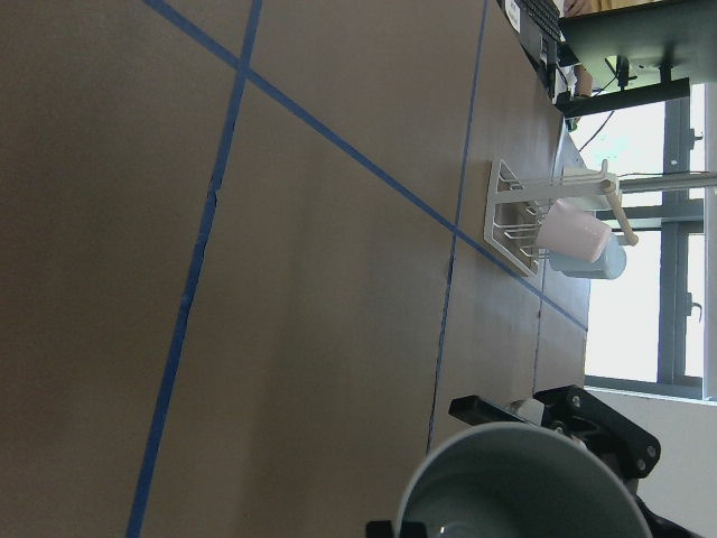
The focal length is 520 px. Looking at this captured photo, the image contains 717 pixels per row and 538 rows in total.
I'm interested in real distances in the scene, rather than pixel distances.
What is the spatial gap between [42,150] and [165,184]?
0.257ft

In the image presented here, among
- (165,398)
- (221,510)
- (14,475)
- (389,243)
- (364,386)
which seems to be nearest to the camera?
(14,475)

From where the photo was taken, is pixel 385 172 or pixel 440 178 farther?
pixel 440 178

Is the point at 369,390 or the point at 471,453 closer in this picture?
the point at 471,453

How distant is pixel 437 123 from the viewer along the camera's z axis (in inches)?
26.30

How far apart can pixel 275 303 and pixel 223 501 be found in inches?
6.17

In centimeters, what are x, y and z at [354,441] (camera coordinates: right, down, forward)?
(-0.5, 17.1, 52.8)

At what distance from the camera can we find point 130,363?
0.333 m

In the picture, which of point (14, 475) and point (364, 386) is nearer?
point (14, 475)

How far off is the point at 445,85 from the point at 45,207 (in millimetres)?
531

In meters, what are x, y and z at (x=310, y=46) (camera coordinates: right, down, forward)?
(-0.044, -0.204, 0.471)

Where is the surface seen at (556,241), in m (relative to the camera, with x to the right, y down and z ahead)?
(0.281, -0.044, 0.745)

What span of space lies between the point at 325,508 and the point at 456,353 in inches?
11.87

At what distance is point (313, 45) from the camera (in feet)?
1.555

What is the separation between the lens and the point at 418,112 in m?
0.630

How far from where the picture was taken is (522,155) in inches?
36.77

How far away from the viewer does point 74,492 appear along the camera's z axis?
0.304 meters

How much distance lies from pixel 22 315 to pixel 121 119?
0.132m

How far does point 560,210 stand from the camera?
28.98 inches

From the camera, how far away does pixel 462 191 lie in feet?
2.398

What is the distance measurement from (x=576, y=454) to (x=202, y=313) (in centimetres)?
26.4

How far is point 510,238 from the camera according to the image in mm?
859

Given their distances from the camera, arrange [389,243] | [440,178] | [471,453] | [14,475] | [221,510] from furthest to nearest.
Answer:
[440,178], [389,243], [221,510], [14,475], [471,453]
